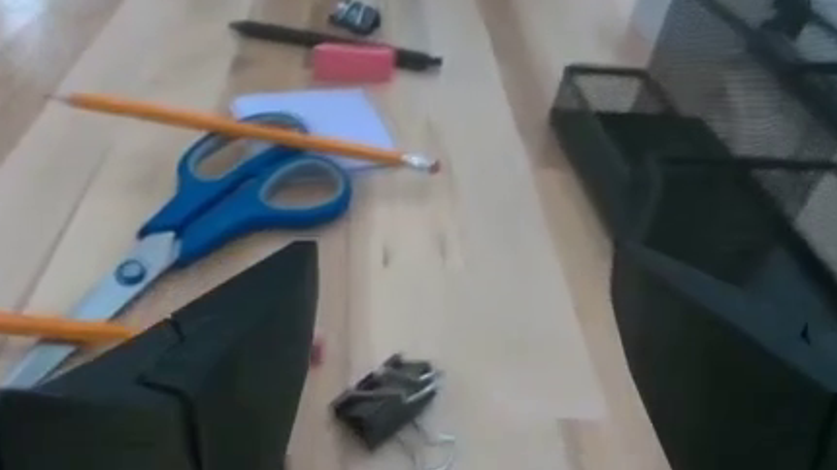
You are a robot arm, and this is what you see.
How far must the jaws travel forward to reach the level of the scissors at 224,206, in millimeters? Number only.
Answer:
155
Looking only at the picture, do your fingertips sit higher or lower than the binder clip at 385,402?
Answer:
Higher.
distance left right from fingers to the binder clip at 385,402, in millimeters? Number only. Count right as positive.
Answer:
-18
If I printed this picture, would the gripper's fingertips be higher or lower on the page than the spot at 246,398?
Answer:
Higher.
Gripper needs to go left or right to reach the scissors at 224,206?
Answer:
left
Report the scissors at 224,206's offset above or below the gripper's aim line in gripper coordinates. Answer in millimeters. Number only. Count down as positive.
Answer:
63
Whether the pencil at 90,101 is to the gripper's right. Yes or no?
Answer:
No.
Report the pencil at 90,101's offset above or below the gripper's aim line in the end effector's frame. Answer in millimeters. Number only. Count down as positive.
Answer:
25
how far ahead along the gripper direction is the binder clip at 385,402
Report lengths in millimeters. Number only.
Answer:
73
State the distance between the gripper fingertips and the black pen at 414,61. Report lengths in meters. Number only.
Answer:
0.317
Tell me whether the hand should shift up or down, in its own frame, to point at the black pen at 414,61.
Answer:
down
